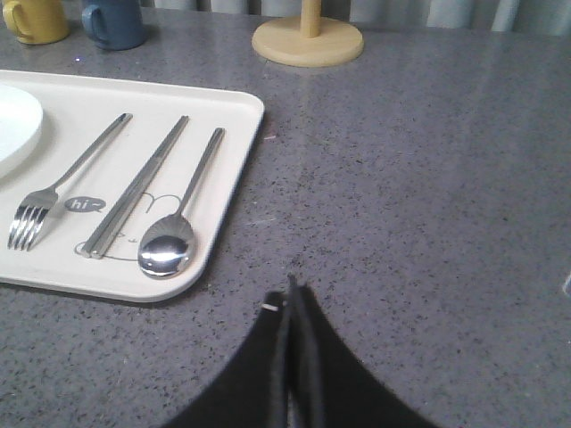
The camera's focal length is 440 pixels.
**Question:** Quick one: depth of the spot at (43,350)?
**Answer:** That's 25.3 cm.

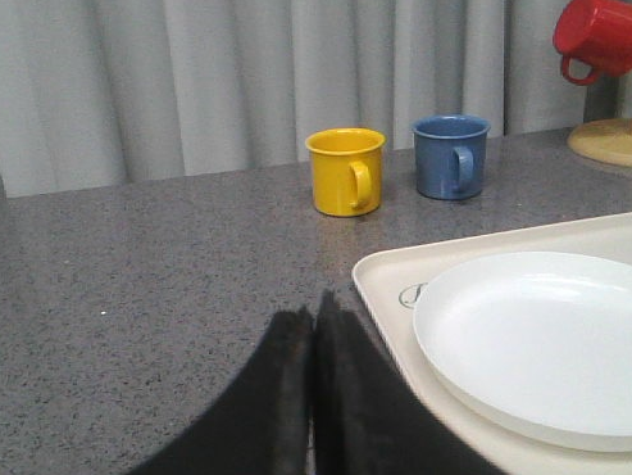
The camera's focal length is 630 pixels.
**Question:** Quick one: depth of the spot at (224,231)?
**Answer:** That's 61.4 cm.

